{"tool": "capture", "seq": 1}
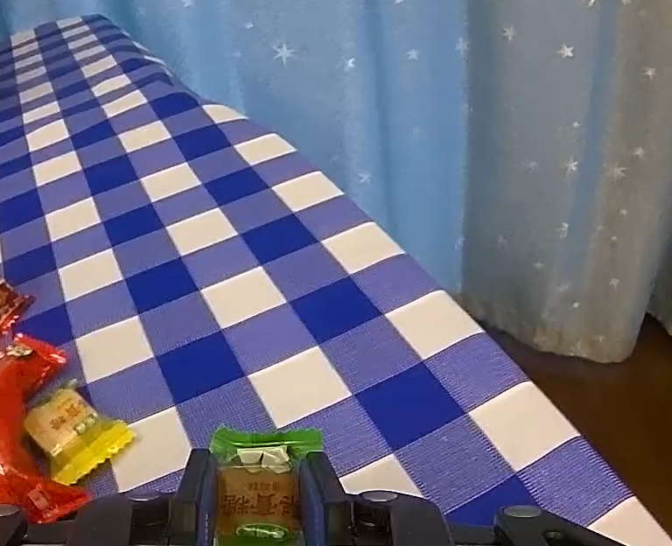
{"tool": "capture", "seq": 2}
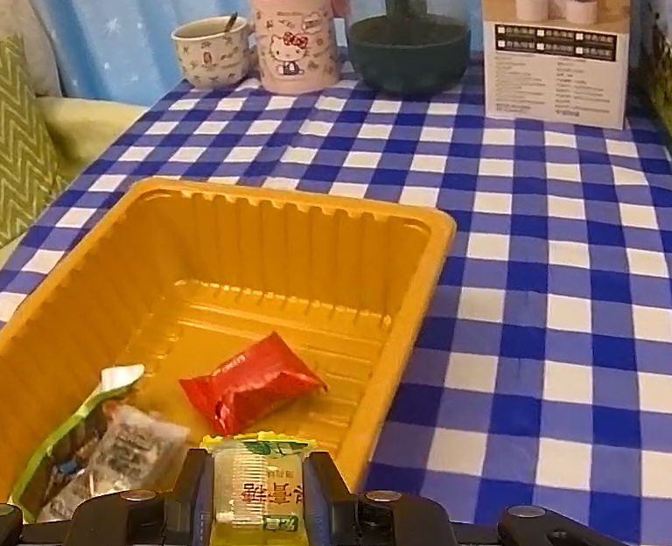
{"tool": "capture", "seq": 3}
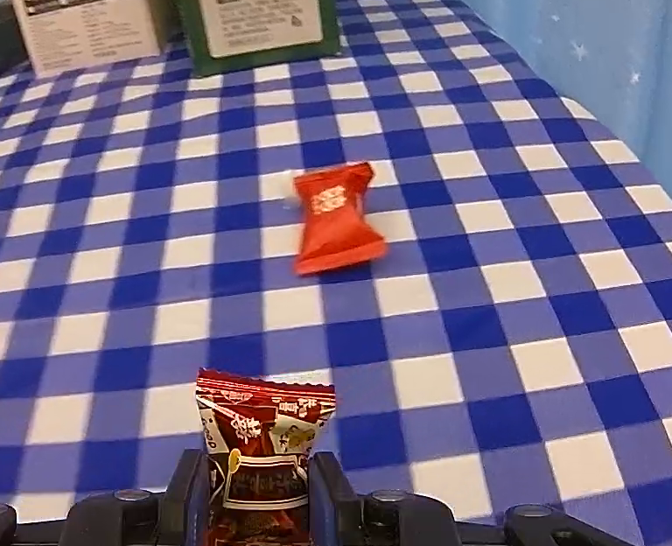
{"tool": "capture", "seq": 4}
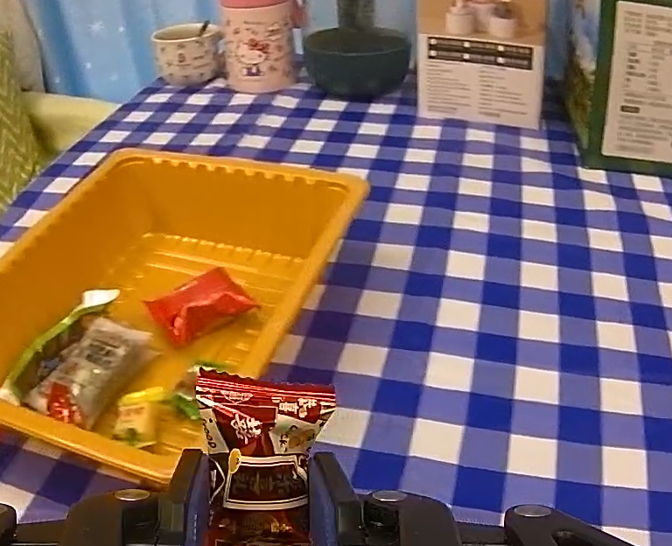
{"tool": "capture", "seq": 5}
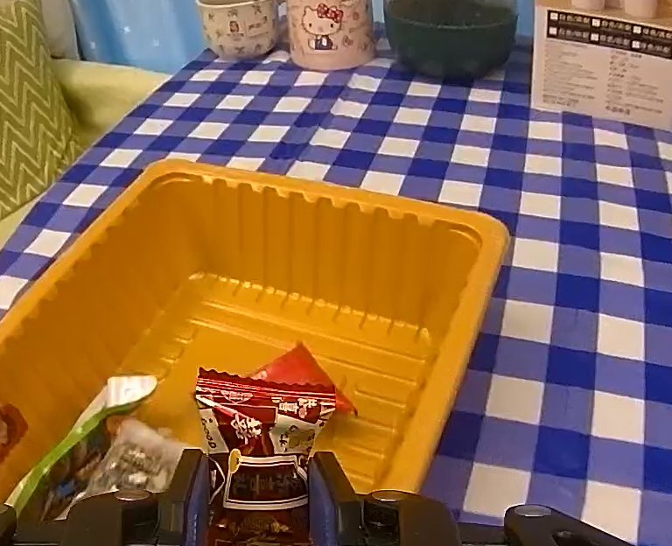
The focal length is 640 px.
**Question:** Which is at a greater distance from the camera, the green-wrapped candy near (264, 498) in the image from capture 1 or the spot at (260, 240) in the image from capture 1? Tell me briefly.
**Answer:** Looks like the spot at (260, 240) in the image from capture 1.

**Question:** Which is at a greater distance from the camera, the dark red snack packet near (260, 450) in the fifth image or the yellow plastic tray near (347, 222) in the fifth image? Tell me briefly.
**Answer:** That would be the yellow plastic tray.

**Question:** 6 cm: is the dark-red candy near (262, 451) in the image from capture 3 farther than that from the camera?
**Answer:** Yes.

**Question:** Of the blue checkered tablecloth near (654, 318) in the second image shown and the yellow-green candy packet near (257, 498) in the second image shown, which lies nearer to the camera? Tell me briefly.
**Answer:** The yellow-green candy packet sits closer.

